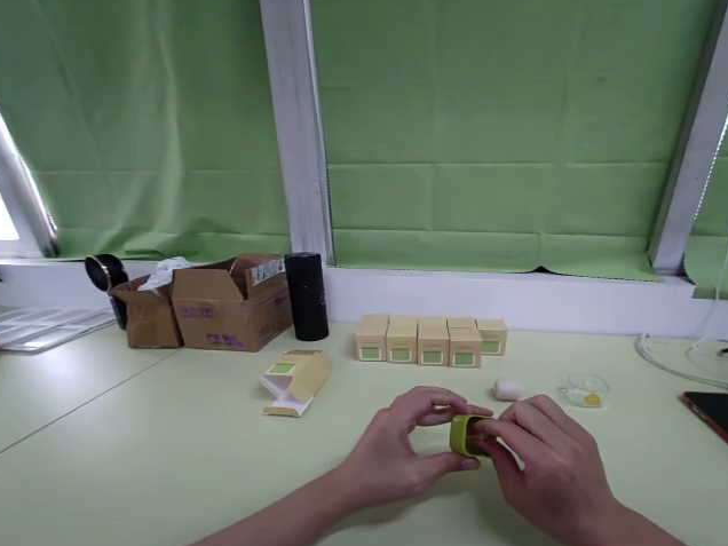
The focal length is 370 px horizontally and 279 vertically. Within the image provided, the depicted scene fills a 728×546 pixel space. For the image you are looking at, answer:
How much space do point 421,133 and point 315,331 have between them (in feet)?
1.851

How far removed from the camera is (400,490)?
0.944 ft

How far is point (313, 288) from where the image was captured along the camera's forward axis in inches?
27.74

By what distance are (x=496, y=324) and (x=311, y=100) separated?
2.179 feet

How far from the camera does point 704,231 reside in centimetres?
63.6

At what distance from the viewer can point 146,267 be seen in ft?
3.212

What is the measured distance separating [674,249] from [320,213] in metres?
0.742

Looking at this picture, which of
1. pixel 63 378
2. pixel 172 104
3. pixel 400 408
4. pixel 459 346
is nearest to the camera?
pixel 400 408

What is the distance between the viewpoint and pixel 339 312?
0.809m

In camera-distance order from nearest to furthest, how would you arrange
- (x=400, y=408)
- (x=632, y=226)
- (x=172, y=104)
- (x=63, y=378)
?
(x=400, y=408), (x=63, y=378), (x=632, y=226), (x=172, y=104)

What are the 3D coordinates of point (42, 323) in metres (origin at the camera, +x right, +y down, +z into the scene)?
(-0.708, 0.149, 0.907)

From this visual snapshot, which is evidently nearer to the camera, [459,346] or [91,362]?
[459,346]

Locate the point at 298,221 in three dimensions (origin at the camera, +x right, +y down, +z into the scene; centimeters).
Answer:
(-14.2, -15.1, 83.4)

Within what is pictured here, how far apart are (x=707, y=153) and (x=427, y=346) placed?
0.680 meters

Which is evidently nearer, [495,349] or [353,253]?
[495,349]

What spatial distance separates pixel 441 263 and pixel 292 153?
0.435 m

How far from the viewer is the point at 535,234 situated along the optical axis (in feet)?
2.520

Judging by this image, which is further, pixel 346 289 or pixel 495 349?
pixel 346 289

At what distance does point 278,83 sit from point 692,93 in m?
0.753

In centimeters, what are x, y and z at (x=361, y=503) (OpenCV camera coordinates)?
(-0.1, 24.2, 29.0)

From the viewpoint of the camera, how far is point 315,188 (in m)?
0.787

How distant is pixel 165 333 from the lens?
2.387ft

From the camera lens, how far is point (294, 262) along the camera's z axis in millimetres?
686
